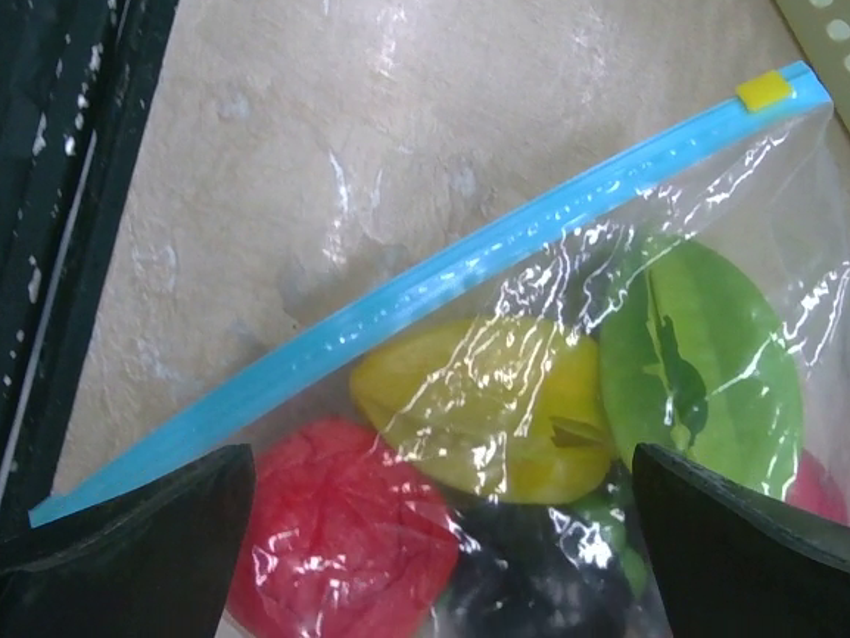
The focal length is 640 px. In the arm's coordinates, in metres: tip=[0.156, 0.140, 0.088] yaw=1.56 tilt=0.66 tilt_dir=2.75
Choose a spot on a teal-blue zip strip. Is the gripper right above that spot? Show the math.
Teal-blue zip strip: pixel (498, 246)
Going straight down, the gripper lands at: (404, 402)
Gap right in the image ≈ 0.027 m
Gap up in the image ≈ 0.043 m
Image right, in the arm's axes = (cos(yaw), sin(yaw)) = (cos(1.56), sin(1.56)) = (0.011, 1.000)
Image up, in the arm's axes = (-sin(yaw), cos(yaw)) = (-1.000, 0.011)
Move = gap right × image right + gap up × image up = 0.027 × (0.011, 1.000) + 0.043 × (-1.000, 0.011) = (-0.043, 0.027) m
Goal = tip + move = (0.156, 0.140) + (-0.043, 0.027) = (0.113, 0.167) m
Distance to move = √((-0.043)² + 0.027²) = 0.051 m
Lined up (within 0.02 m)? 0.051 ≥ 0.02, so no
